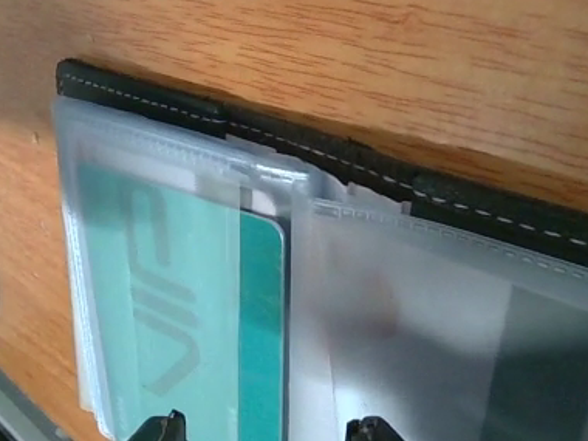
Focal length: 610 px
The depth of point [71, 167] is 13.3 cm.
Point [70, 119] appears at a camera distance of 12.8 cm.
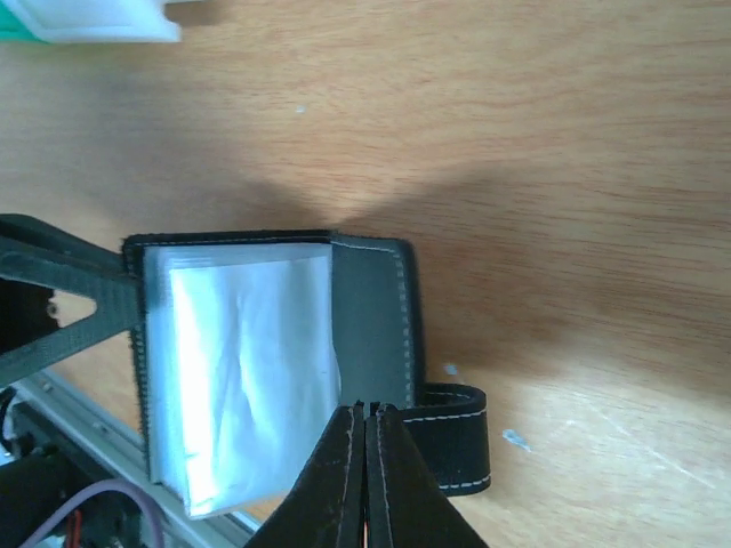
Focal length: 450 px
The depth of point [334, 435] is 7.7 cm.
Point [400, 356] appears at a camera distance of 13.0 cm.
